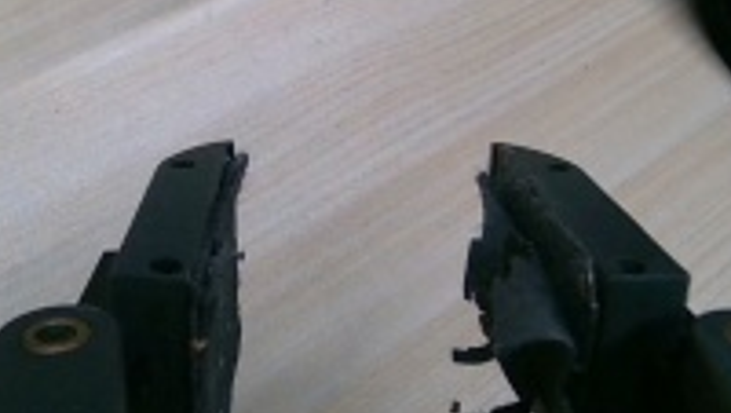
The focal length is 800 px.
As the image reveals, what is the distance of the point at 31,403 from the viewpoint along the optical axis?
0.063 m

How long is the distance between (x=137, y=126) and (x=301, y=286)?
47mm

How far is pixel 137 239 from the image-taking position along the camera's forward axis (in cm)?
8.3

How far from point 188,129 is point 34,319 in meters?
0.094

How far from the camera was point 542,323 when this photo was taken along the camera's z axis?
0.084 m

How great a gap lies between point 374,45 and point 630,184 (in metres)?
0.067

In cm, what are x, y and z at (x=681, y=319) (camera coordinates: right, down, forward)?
(2.9, 1.1, 7.8)

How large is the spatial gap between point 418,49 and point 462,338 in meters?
0.070

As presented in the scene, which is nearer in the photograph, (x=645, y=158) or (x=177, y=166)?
(x=177, y=166)

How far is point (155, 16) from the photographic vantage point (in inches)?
6.79

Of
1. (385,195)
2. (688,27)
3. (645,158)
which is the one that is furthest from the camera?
(688,27)

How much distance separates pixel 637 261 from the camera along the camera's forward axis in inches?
3.13

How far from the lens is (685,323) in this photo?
77 millimetres

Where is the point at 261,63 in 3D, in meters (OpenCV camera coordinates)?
(-0.023, -0.032, 0.174)

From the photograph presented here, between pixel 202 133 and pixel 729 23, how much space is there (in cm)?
14.0

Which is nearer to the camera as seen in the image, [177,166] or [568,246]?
[568,246]

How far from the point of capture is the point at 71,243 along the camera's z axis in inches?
5.72

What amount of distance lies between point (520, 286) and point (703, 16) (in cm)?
15.9

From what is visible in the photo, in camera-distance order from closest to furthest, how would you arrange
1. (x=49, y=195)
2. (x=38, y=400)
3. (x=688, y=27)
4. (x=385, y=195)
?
(x=38, y=400) < (x=49, y=195) < (x=385, y=195) < (x=688, y=27)

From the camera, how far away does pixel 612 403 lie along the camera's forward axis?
8.0cm

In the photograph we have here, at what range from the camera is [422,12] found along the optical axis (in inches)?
7.63

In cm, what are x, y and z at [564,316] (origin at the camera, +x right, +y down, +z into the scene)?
(2.0, 1.1, 8.5)

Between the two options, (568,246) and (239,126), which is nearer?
(568,246)
